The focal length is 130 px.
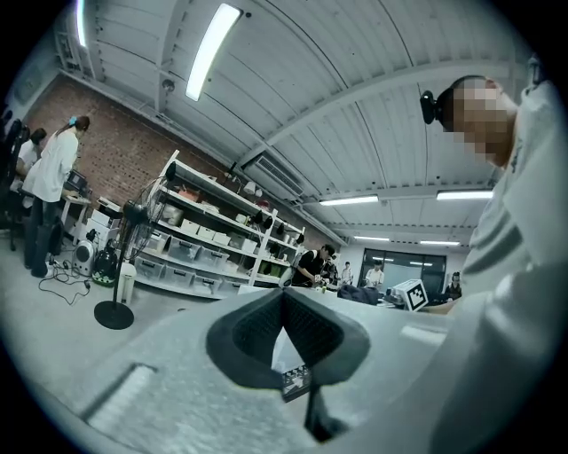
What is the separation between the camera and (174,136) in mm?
1822

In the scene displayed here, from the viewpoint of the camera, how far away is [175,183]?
1.918 m

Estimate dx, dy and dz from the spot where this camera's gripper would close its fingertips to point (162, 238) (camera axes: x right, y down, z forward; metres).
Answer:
(-1.611, 0.151, 1.308)

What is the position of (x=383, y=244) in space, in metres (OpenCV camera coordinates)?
(3.697, 0.769, 4.276)

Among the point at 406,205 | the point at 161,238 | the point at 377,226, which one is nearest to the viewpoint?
the point at 161,238

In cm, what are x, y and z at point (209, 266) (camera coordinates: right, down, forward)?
(-118.2, 67.9, 190.6)

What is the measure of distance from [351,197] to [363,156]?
0.805 meters

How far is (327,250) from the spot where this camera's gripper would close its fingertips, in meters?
2.217

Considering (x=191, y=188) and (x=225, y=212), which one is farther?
(x=225, y=212)

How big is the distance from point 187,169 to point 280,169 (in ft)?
5.291

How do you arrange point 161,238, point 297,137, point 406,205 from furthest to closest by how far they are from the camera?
point 406,205 → point 297,137 → point 161,238

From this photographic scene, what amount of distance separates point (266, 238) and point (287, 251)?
0.973m

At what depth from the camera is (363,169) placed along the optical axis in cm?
206.0

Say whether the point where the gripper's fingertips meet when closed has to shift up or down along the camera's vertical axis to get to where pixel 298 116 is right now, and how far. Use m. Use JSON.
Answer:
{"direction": "up", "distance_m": 1.452}

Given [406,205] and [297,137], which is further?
[406,205]

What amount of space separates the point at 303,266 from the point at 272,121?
237.3cm

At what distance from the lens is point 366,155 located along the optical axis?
175.9cm

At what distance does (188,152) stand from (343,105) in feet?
8.584

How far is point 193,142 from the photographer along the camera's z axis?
200.4 cm

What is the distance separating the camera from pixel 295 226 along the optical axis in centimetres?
398.6

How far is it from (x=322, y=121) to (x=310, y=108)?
0.833 feet

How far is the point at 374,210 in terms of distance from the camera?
10.264 feet

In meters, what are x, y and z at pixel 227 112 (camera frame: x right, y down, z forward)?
(-0.854, -1.698, 1.602)

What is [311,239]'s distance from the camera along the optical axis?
4440 millimetres

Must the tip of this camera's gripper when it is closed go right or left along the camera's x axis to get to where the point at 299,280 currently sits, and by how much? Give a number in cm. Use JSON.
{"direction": "right", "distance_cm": 26.5}

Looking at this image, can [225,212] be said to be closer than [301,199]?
Yes

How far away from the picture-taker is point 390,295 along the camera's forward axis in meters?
0.256
